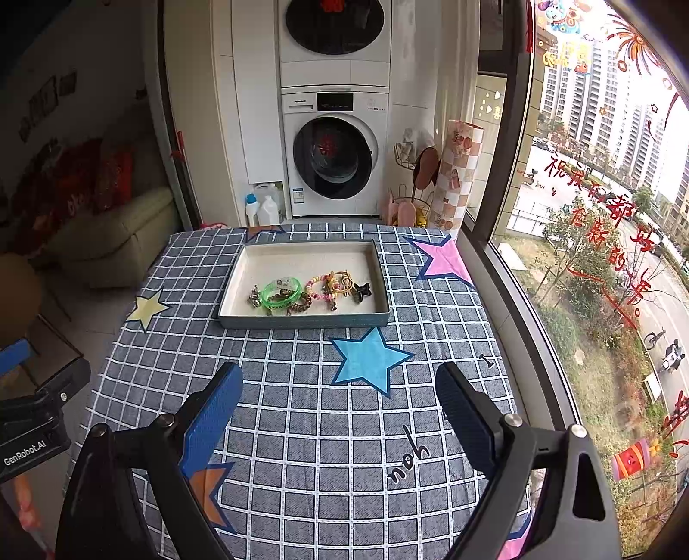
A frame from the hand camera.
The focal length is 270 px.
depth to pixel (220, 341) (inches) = 16.8
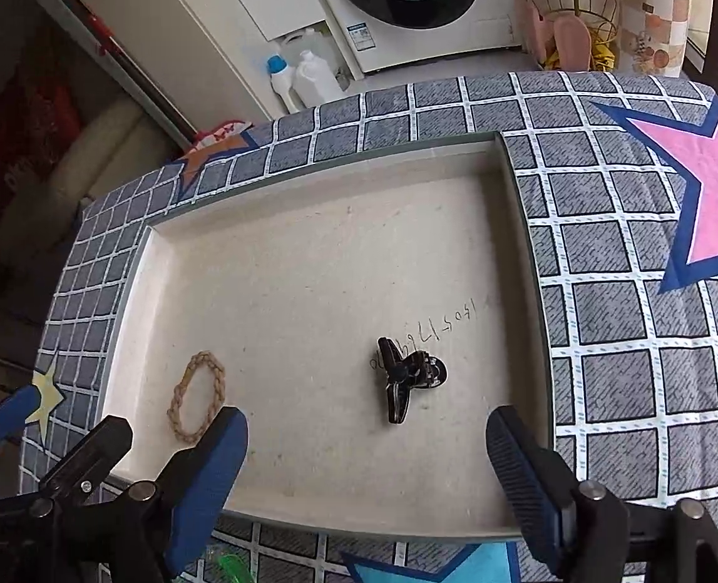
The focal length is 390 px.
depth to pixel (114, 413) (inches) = 9.5
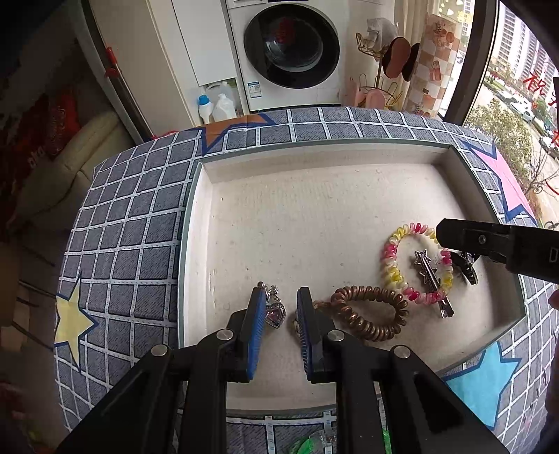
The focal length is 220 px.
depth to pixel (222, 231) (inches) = 7.5
